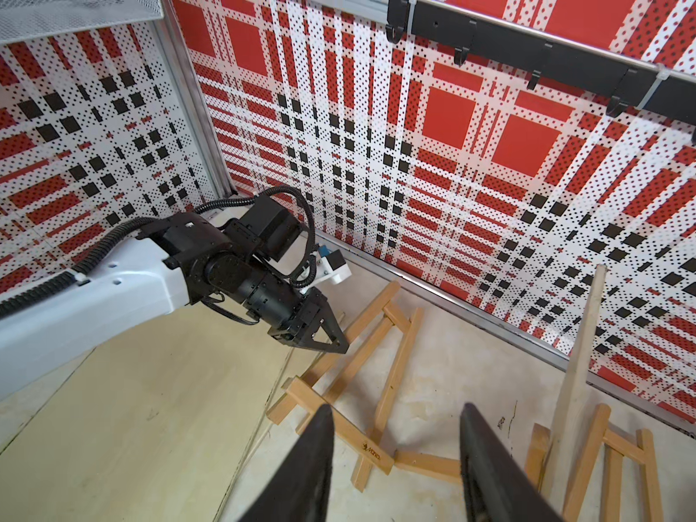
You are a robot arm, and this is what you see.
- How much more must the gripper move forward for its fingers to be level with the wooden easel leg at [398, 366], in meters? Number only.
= 0.318
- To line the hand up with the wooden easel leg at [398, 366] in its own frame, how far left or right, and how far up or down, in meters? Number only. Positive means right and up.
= (0.010, -0.304)
